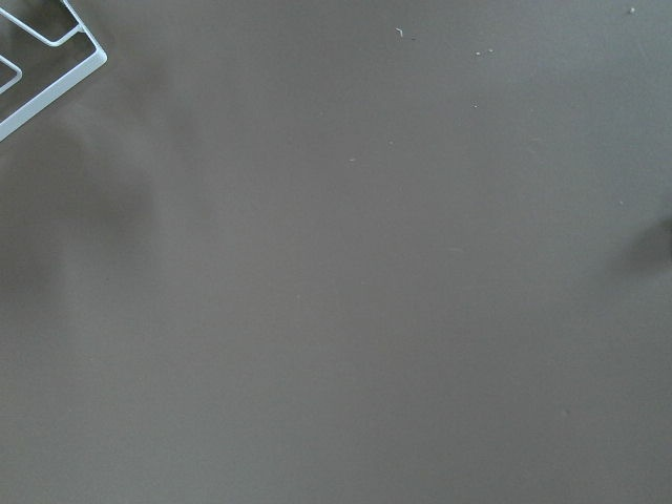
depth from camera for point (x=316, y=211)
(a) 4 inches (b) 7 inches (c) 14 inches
c
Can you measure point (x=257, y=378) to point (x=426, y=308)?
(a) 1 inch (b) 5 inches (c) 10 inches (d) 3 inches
b
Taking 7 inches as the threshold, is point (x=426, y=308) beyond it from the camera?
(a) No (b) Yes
b
